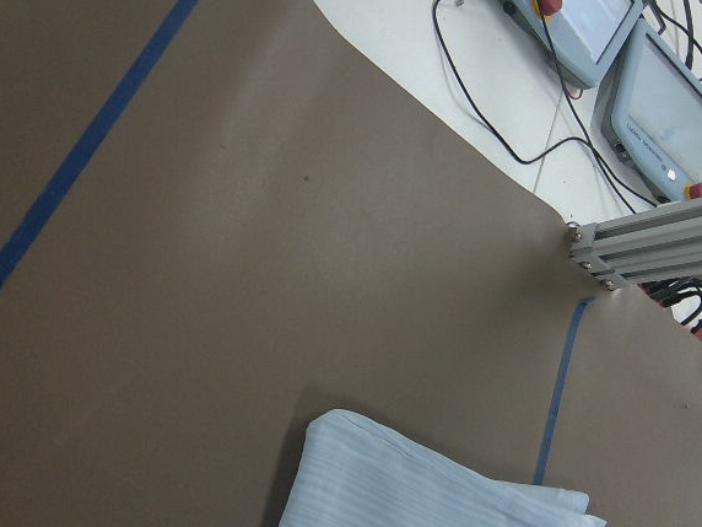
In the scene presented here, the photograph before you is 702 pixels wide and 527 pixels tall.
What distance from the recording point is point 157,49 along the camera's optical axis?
34.4cm

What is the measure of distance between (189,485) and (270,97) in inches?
9.63

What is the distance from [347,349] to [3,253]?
20.6cm

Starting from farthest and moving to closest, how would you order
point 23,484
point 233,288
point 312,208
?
point 312,208
point 233,288
point 23,484

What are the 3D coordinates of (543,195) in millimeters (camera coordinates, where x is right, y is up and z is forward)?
(228, 80, 679)

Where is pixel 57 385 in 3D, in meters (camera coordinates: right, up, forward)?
(-0.147, -0.061, 0.284)

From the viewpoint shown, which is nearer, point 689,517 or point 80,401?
point 80,401

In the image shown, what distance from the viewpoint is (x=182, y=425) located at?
1.027ft

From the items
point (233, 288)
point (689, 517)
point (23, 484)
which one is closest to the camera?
point (23, 484)

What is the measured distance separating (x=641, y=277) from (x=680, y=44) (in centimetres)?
62.6

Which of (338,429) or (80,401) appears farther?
(338,429)

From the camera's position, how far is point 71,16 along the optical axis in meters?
0.320

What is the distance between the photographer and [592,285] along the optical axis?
1.734 feet

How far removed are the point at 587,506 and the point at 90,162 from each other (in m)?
0.456

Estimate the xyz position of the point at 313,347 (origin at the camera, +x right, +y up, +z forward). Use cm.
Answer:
(-2.4, -5.4, 36.5)

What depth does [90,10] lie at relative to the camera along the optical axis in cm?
32.7

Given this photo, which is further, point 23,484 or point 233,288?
point 233,288

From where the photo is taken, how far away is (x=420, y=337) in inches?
16.26

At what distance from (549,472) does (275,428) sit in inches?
9.62

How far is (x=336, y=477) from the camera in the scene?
356mm

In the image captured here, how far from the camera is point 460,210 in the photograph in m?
0.457

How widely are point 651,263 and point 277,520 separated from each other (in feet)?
1.177

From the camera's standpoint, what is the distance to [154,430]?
30.5 centimetres
